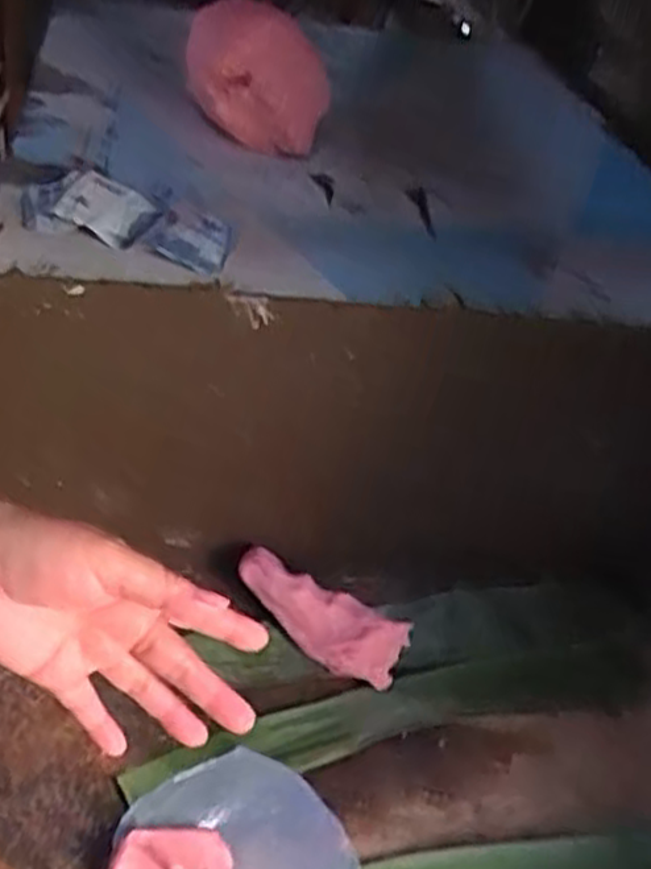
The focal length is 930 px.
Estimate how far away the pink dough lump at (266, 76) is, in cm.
72.8
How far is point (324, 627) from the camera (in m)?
0.632
